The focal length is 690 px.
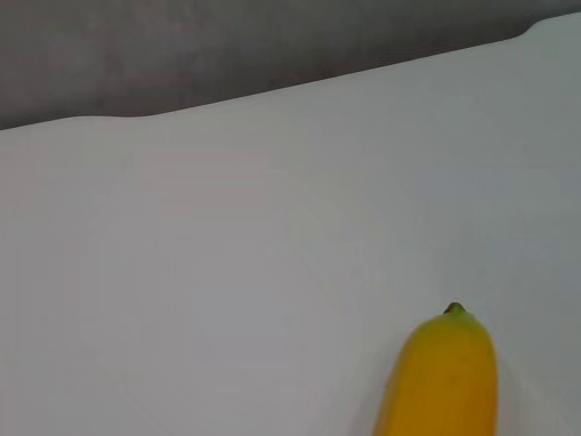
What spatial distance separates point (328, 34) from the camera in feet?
1.765

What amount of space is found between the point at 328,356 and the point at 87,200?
0.602ft

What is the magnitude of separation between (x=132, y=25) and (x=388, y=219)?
219 millimetres

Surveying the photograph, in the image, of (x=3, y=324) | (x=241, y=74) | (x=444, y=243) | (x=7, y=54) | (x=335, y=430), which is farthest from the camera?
(x=241, y=74)

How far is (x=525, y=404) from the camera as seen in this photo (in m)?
0.326

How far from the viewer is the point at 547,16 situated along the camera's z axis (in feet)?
2.026

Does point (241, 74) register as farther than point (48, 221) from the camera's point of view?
Yes

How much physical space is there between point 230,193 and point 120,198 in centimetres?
6.8

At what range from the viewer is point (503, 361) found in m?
0.343

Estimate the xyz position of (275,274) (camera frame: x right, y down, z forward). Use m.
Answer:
(-0.008, 0.031, 0.382)

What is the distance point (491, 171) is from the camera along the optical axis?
0.450 meters

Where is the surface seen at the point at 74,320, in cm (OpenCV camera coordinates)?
(-11.2, 5.3, 35.8)

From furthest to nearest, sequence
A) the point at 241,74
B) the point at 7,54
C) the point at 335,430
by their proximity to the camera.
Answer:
the point at 241,74 > the point at 7,54 > the point at 335,430

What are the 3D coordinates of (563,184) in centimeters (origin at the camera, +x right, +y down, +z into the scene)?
(16.8, -2.1, 44.2)

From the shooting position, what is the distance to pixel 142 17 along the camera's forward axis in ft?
1.552

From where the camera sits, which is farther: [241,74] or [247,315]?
[241,74]

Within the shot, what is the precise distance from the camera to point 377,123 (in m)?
0.488

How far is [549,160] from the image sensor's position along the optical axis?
459 mm

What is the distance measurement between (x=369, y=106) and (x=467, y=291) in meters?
0.179

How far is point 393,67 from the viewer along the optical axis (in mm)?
541

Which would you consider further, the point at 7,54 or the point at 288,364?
the point at 7,54

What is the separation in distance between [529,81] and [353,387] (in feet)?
1.004

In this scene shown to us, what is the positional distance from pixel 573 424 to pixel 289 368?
130mm
